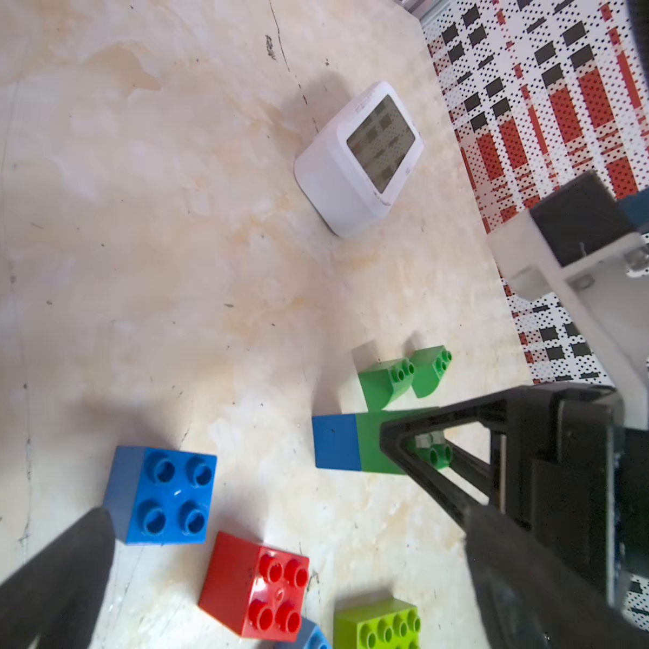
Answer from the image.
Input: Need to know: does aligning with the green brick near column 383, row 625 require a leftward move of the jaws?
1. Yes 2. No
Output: 2. No
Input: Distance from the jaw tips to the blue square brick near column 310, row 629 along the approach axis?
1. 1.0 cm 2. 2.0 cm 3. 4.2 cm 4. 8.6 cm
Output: 3. 4.2 cm
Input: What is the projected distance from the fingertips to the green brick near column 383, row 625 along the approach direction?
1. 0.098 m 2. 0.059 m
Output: 2. 0.059 m
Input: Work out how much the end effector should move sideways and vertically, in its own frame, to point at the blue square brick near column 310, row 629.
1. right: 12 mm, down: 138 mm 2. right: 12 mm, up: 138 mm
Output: 1. right: 12 mm, down: 138 mm
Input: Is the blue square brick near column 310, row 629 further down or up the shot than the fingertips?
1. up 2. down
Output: 2. down
